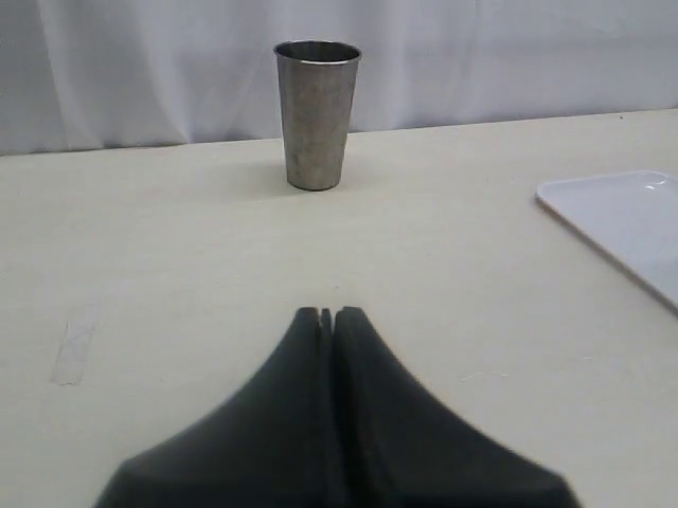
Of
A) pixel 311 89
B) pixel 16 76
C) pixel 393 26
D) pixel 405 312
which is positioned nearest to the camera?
pixel 405 312

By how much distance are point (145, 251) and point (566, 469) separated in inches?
14.27

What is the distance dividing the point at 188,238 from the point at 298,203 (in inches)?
4.87

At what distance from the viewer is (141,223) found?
504mm

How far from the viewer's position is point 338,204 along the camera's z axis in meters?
0.554

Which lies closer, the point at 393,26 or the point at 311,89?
the point at 311,89

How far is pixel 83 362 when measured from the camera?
35.2cm

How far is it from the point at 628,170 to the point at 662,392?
0.381m

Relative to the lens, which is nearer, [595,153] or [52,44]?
[52,44]

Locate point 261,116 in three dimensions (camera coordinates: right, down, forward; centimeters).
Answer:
(-9.9, -14.9, 68.4)

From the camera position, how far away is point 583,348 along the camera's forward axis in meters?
0.387

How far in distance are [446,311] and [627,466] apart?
0.154 meters

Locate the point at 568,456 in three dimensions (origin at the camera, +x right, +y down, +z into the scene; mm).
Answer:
(136, 133, 309)

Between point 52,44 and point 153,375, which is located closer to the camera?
point 153,375

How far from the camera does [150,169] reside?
60.2 cm

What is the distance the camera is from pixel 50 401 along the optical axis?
32.4cm

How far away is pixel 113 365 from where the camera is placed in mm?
351

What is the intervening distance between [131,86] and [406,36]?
0.349m

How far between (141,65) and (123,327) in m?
0.350

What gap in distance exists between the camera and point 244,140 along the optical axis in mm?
692

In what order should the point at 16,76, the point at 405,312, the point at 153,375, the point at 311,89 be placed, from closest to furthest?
the point at 153,375 < the point at 405,312 < the point at 311,89 < the point at 16,76

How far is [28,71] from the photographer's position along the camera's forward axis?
0.573 m

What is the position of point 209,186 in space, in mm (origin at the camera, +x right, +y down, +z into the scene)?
(-141, -48, 576)
